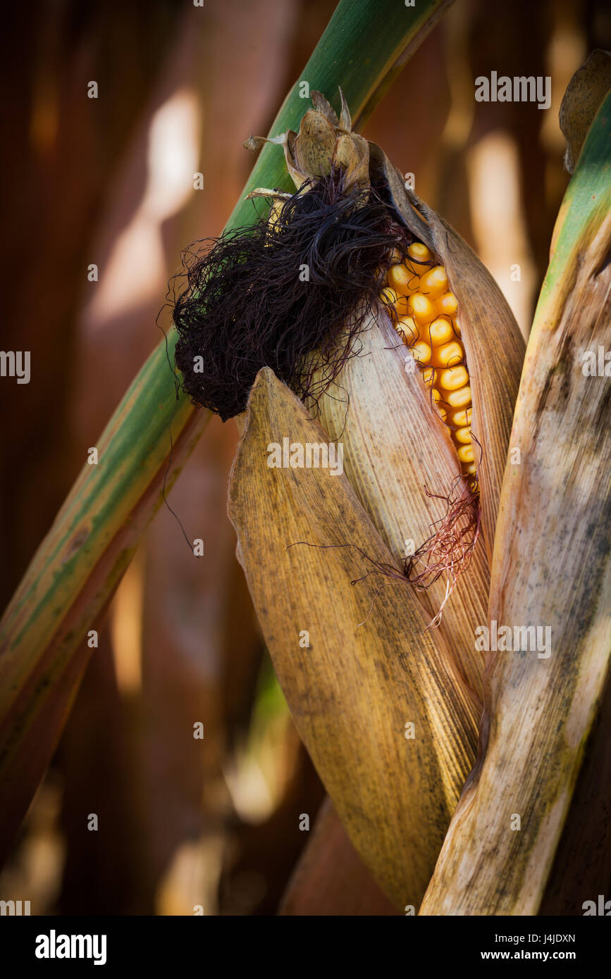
> how far away is the dried husk leaf seen at (351,654) from the camera in this shot
(in inches) A rough figure will do. Format: JSON
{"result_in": 8}
> does point (51,603) sit closer to the lens than point (610,182) does
Format: JSON
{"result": false}
> Taking 10 in as the threshold, is point (570,682) beyond it from the camera? Format: JSON
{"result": false}
> Checking: how far is the corn cob from my camera right now in inches? A rough figure will do. Format: JSON
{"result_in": 8}
> Could you estimate how far point (553,406) is from the camera in inches? A rough figure will do. Format: JSON
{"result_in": 7}
> How distant is the dried husk leaf seen at (351,654) from the corn cob seen at (433,341) in inches? A rough figure will do. Format: JSON
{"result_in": 3}
